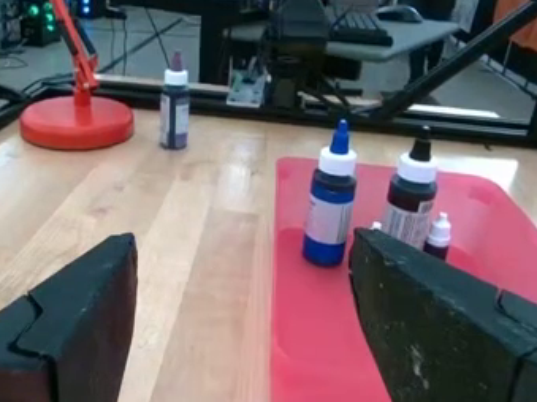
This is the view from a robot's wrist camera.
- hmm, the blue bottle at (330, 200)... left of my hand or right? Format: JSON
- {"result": "right"}
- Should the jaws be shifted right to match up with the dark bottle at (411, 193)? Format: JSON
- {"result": true}
